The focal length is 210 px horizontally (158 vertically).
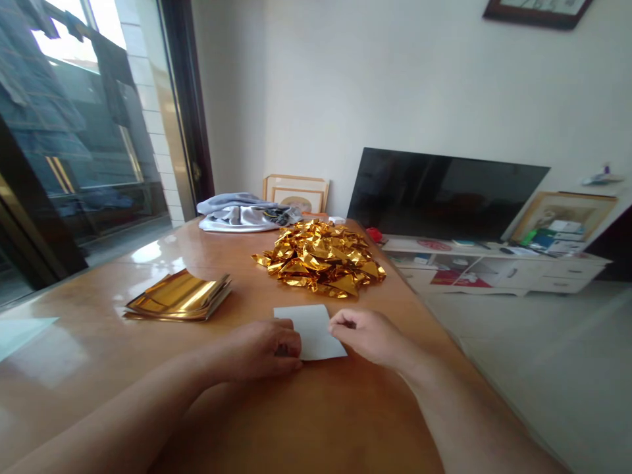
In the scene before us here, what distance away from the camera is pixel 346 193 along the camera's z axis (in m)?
1.507

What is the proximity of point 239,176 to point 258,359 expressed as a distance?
1.634 meters

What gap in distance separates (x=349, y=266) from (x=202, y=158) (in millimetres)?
1250

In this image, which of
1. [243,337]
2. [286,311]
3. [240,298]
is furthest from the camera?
[240,298]

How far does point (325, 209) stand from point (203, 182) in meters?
0.862

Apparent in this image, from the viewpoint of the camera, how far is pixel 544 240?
176.4 centimetres

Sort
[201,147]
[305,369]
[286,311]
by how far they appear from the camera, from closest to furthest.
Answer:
[305,369] → [286,311] → [201,147]

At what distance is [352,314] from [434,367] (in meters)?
0.119

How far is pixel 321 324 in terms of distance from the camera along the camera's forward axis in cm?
36.2

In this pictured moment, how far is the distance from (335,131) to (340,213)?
0.762 m

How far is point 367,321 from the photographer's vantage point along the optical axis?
285 millimetres

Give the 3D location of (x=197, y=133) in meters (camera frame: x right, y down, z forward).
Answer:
(-0.647, -0.749, 1.187)

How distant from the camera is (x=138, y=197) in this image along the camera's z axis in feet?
5.268

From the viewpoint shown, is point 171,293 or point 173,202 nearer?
point 171,293

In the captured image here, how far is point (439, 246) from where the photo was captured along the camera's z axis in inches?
61.87

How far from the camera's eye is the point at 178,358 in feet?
0.725

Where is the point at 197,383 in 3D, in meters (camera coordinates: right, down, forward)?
(-0.123, 0.204, 0.213)

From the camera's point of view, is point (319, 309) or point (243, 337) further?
point (319, 309)

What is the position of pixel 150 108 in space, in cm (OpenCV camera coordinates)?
(-84.2, -87.0, 112.0)

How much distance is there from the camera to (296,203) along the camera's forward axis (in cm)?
162.7

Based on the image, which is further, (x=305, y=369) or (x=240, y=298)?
(x=240, y=298)

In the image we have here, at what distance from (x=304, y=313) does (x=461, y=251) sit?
161.4cm

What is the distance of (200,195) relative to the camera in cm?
137.4
